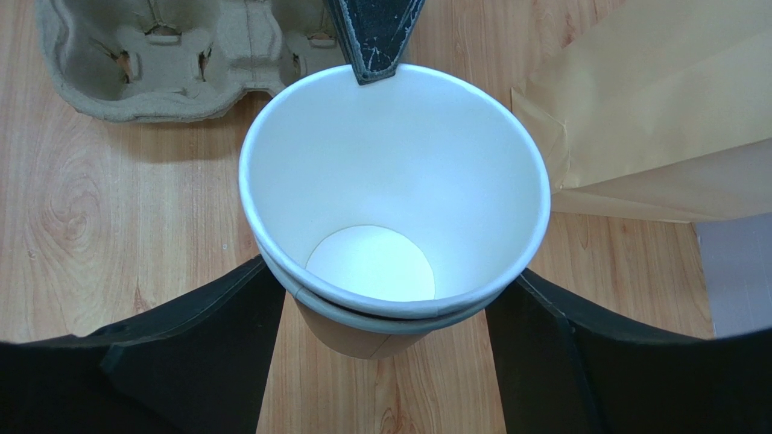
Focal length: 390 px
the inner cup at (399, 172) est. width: 3.2 inches.
